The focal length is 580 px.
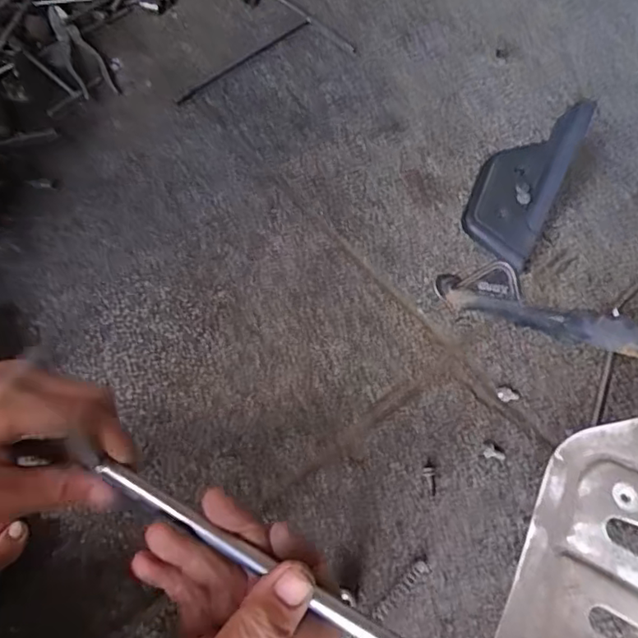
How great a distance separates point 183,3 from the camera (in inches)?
37.70

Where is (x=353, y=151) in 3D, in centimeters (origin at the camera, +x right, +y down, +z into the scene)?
(4.6, -22.8, 77.9)

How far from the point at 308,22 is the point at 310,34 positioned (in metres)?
0.03

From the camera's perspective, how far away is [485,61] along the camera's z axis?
0.87 meters

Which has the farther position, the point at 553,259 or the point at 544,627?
the point at 553,259

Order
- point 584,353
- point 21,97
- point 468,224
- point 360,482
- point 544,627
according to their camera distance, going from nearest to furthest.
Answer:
point 544,627
point 360,482
point 584,353
point 468,224
point 21,97

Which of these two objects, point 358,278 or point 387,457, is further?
point 358,278

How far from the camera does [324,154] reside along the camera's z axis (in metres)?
0.78

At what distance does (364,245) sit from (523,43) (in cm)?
46.7

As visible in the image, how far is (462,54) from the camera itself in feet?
2.89

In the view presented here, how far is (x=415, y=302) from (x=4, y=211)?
1.792 ft

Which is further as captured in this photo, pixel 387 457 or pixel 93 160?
pixel 93 160

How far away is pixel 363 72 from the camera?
86.5 cm

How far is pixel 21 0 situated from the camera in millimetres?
928

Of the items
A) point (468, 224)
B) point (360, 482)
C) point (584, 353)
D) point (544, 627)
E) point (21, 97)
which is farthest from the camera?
point (21, 97)

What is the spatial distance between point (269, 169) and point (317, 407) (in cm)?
34.2

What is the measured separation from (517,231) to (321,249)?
0.24m

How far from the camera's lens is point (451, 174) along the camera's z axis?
0.75 metres

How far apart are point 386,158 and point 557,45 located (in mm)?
370

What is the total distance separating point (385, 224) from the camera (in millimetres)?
726

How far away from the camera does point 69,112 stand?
0.84 meters

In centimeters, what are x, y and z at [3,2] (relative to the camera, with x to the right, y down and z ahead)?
(-51.4, -51.7, 92.4)

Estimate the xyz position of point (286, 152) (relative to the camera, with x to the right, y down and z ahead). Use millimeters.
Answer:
(-45, -230, 790)
